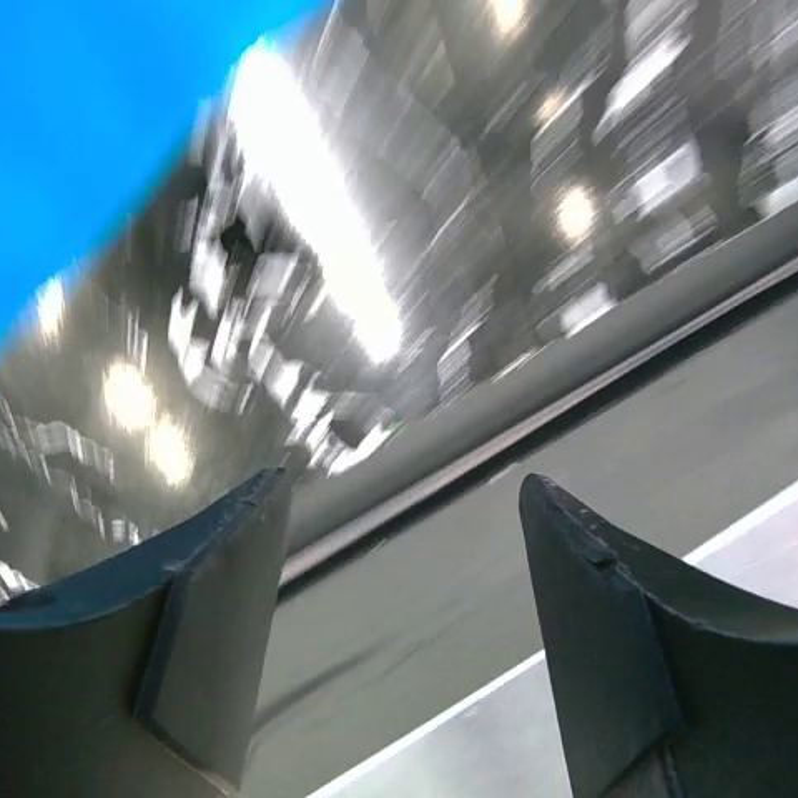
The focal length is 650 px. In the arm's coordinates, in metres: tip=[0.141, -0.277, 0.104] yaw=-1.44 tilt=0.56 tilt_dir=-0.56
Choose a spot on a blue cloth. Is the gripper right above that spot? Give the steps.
Blue cloth: at (32, 123)
Going straight down, the gripper lands at: (307, 350)
Offset right in the image ~ -0.072 m
Offset up in the image ~ 0.074 m
Image right, in the arm's axes = (cos(yaw), sin(yaw)) = (cos(-1.44), sin(-1.44)) = (0.130, -0.991)
Image up, in the arm's axes = (-sin(yaw), cos(yaw)) = (0.991, 0.130)
Move = offset right * image right + offset up * image up = -0.072 * (0.130, -0.991) + 0.074 * (0.991, 0.130) = (0.064, 0.081) m
New position = tip + move = (0.141, -0.277) + (0.064, 0.081) = (0.205, -0.196) m
Distance to move = sqrt(0.064**2 + 0.081**2) = 0.103 m
Lined up (within 0.02 m)? 0.103 >= 0.02, so no
